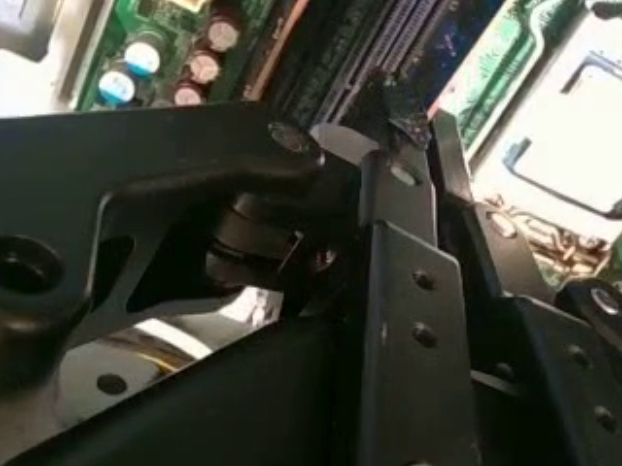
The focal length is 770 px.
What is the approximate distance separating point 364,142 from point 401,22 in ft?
0.154

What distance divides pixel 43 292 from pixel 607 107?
14.8 cm

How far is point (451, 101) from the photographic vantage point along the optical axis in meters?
0.185

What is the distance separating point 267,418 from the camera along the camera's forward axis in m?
0.074

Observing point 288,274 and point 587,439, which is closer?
point 587,439

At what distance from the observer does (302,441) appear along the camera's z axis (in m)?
0.073

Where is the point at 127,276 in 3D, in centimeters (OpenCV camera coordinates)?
(-2.2, 0.5, 9.6)

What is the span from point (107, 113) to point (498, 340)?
0.058 metres

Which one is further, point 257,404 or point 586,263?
point 586,263

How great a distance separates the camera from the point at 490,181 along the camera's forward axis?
19.3 centimetres

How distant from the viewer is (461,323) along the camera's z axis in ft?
0.294

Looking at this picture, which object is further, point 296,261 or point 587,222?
point 587,222

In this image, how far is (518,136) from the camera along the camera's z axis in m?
0.186

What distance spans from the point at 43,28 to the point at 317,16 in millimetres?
74

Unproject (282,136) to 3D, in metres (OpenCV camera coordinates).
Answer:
(-0.004, -0.014, 0.114)

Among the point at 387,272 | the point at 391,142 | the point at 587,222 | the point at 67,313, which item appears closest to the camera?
the point at 67,313

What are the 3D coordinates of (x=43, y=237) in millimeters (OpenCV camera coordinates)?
(-25, 0, 76)

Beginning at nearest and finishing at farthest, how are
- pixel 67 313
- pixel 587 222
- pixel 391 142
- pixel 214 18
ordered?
pixel 67 313 → pixel 391 142 → pixel 214 18 → pixel 587 222

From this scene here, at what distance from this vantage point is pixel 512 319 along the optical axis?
9.9 cm

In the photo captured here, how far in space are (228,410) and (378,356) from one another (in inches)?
0.61

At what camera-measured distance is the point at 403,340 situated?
0.081 meters

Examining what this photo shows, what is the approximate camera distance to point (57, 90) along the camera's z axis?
0.645 feet

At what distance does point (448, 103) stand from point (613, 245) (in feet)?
0.210
